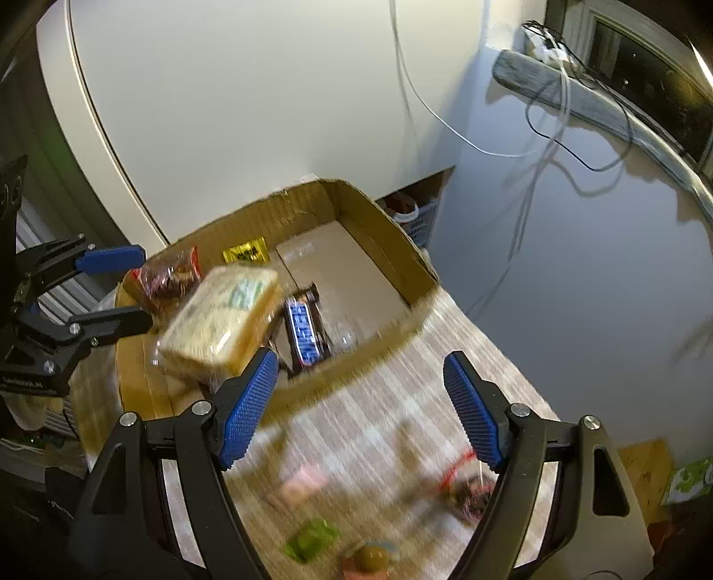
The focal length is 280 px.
1. How far from the camera would you say the point at column 419, row 412 is (mm)?
198
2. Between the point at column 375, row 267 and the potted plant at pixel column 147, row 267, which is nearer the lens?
Not in the image.
3. Measure the point at column 450, row 426 to the point at column 201, row 354, straight line. Measure in mm.
198
4. Find the cloth. Give the pixel, then the depth in mm.
column 379, row 428, 192 mm
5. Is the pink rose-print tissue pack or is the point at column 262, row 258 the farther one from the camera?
Not visible.
